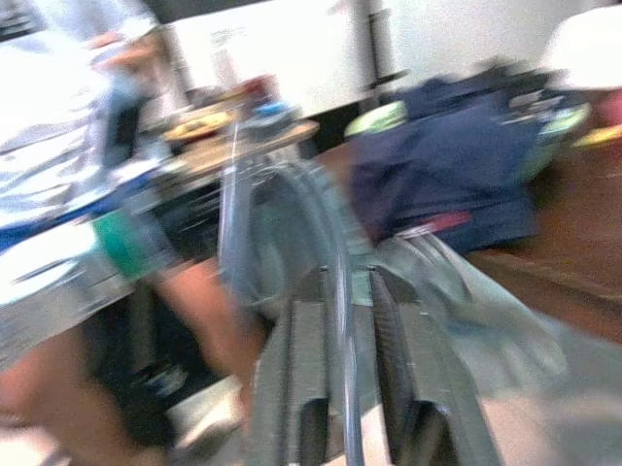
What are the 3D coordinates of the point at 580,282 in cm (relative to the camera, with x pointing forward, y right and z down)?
(37.0, 25.5, 5.2)

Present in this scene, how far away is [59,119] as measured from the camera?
2.645 ft

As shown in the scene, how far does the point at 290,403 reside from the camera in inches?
2.56

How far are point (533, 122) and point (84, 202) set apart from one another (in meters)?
0.775

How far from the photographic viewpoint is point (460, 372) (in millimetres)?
72

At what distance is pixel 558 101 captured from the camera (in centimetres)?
50.2

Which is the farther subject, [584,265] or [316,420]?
[584,265]

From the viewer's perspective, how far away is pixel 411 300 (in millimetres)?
84

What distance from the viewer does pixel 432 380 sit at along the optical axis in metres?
0.068

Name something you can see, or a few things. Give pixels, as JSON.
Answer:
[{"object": "hanger wire", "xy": [337, 252]}]

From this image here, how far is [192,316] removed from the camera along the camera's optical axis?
0.810 m

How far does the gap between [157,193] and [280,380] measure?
0.696 feet

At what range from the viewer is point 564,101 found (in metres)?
0.504

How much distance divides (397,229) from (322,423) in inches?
16.50

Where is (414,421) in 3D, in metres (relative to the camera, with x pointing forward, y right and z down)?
(0.068, 0.018, 0.034)

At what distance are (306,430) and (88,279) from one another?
8.59 inches

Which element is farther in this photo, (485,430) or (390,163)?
(390,163)

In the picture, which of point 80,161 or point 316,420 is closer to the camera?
point 316,420
